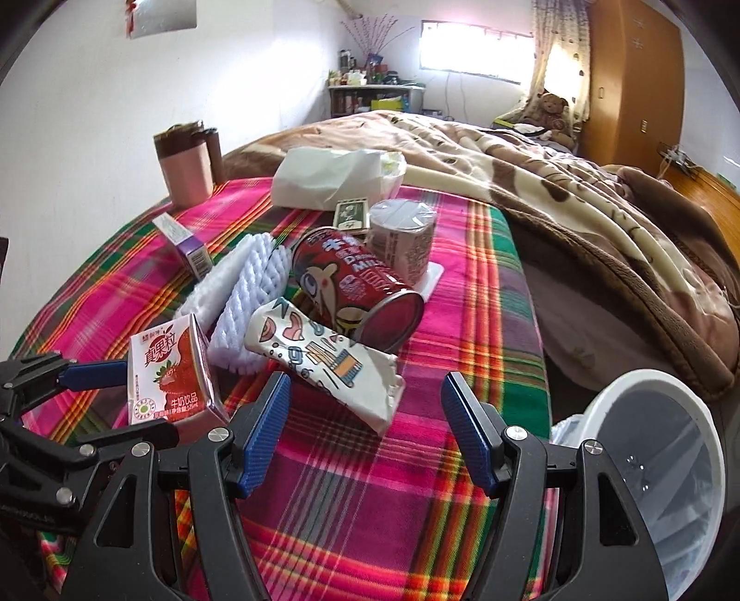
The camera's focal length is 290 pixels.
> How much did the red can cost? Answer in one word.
Unknown
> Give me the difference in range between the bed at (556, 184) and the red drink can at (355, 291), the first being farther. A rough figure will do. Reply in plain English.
With the red drink can at (355, 291) set to zero depth, the bed at (556, 184) sits at 35cm.
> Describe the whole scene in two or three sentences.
A table with a bright plaid cloth holds a red can, a carton with a strawberry on it, a crumpled patterned white item, white foam netting and other small things. Black gripper fingers with blue pads reach in from the bottom, and a lined white bin stands to the right. Behind the table are a bed with a brown and cream blanket, a window and a wooden wardrobe.
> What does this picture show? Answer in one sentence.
It shows robot gripper fingers in front of a plaid-covered table with packaging and containers on it, in a bedroom.
